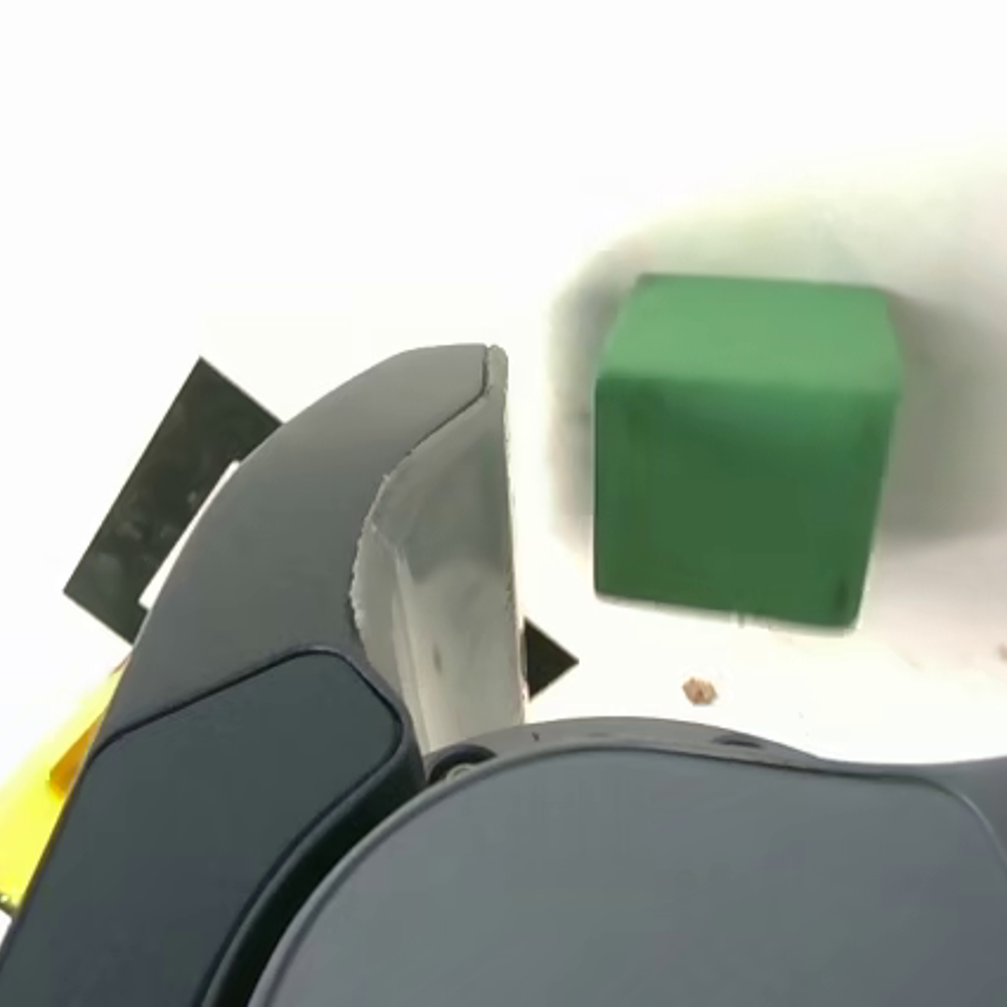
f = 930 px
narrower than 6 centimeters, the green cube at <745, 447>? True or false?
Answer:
True.
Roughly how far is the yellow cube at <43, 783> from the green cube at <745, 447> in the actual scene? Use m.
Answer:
The Euclidean distance from the yellow cube at <43, 783> to the green cube at <745, 447> measures 0.122 meters.
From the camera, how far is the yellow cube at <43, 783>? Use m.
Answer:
The yellow cube at <43, 783> sits 0.148 meters from the camera.
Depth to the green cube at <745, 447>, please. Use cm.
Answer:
The distance from the camera to the green cube at <745, 447> is 12.6 centimeters.
